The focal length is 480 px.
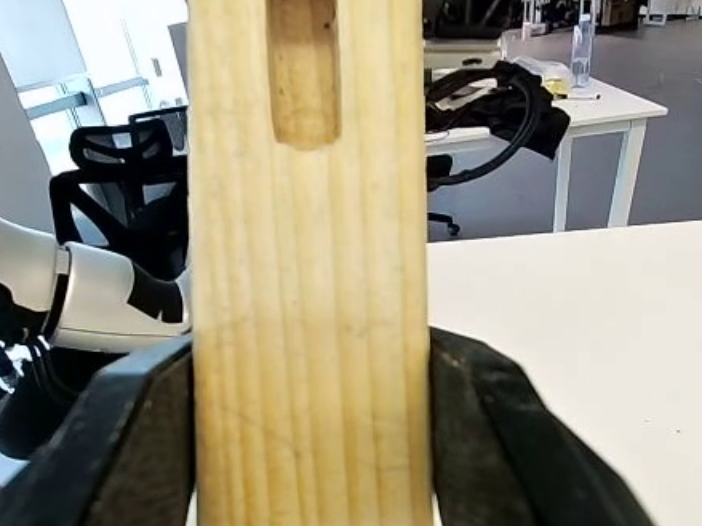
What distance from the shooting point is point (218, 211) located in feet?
0.27

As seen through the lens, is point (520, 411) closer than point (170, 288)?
Yes

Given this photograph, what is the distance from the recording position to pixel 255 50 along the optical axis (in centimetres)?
8.3

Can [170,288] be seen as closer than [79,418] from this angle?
No

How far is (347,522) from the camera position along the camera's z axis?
7.7 centimetres

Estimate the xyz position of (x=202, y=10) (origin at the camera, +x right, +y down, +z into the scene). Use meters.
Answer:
(-0.025, -0.042, 0.083)

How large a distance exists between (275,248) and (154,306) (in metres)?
0.30

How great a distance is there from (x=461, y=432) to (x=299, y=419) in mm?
26

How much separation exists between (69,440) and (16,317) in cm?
30.1

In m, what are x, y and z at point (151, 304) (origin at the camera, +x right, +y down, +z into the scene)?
(-0.147, 0.031, 0.349)

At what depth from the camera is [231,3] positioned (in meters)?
0.08

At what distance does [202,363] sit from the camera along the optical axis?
7.9 centimetres

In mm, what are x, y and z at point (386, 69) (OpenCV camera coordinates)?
(6, -32, 83)

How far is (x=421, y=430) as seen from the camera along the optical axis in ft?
0.26

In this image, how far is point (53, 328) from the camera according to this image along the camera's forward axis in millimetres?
314

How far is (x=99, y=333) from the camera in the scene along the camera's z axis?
0.32 metres

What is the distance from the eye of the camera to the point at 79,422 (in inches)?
2.51

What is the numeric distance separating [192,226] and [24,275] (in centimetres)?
28.3

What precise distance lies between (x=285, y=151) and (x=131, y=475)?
0.178 feet

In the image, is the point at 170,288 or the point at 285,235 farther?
the point at 170,288
